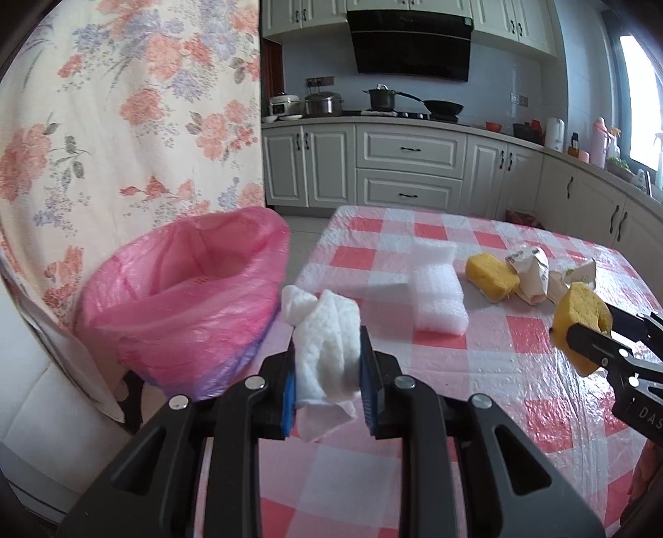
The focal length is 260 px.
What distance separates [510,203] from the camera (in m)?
1.390

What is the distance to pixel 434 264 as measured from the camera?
0.868ft

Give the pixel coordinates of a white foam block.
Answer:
(437, 290)

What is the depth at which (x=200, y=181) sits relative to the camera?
18.11 inches

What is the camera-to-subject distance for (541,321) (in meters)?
0.225

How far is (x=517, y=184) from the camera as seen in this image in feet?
4.277

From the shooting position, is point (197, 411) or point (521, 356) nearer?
point (197, 411)

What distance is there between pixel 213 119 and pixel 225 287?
46.9 centimetres

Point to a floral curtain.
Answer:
[124,124]

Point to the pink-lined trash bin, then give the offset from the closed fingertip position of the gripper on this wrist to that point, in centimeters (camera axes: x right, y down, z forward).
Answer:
(182,298), offset (-11.1, -1.5, 4.0)

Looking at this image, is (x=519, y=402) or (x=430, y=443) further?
(x=519, y=402)

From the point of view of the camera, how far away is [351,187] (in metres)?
1.741

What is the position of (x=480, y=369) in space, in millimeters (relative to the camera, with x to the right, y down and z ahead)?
(137, 89, 193)

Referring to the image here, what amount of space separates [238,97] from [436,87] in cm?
180.2

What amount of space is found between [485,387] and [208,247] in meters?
0.389

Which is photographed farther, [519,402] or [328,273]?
[328,273]

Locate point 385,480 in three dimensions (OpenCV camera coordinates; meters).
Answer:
(0.038, 0.143, 0.129)

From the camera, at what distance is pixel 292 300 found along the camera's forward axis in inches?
4.68

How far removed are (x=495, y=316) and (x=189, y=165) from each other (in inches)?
22.17

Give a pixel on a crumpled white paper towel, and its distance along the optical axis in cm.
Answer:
(327,331), 10.4 cm

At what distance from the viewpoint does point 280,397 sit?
0.075 m
